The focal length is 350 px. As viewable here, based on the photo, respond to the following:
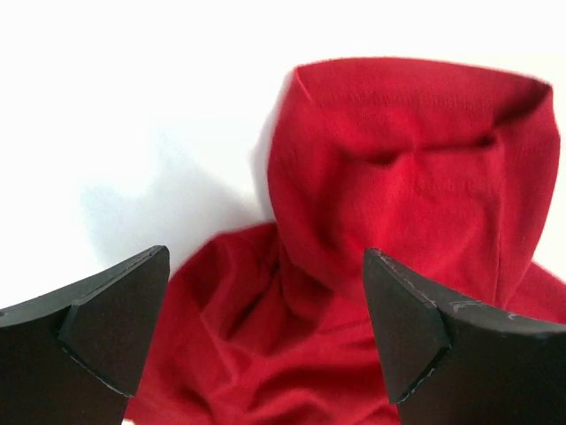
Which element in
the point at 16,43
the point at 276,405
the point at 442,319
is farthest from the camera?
the point at 276,405

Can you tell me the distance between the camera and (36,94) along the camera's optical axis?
159mm

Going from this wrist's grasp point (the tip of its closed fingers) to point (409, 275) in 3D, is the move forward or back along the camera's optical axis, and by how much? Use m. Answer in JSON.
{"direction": "back", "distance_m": 0.042}

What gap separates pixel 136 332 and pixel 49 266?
0.110m

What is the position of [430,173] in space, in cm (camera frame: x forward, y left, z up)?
(17.9, -8.0, 2.2)

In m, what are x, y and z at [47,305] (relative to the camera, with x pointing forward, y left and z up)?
(0.084, 0.056, -0.022)

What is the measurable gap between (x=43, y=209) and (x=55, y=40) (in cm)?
8.3

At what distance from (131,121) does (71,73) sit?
1.27 inches

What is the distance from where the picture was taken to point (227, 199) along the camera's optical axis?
0.187 meters

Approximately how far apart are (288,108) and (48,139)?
118 millimetres

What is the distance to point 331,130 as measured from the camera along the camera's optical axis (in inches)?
6.62

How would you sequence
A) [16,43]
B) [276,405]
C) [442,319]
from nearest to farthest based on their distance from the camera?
[442,319] → [16,43] → [276,405]

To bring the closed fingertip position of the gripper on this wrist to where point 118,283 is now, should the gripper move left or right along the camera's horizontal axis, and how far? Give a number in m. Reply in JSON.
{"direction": "left", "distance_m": 0.042}

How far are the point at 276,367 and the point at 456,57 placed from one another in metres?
0.196

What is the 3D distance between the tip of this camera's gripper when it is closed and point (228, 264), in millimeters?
45

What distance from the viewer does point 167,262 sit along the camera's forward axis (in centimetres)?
15.1

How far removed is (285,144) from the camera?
0.557 feet

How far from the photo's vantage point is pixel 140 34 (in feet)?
0.500

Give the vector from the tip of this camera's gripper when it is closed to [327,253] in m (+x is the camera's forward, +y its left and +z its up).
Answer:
(0.034, -0.032, -0.003)

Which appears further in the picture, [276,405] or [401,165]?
[276,405]

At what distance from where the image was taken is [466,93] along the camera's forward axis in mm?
166

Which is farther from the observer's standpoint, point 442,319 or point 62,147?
point 62,147

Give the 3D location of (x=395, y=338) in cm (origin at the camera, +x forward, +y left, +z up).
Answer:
(10.8, -3.7, -3.8)

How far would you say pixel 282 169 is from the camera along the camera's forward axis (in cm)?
17.4

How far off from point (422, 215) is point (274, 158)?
0.086m

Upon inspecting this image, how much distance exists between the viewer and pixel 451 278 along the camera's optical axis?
199 millimetres

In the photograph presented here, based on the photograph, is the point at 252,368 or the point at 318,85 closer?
the point at 318,85
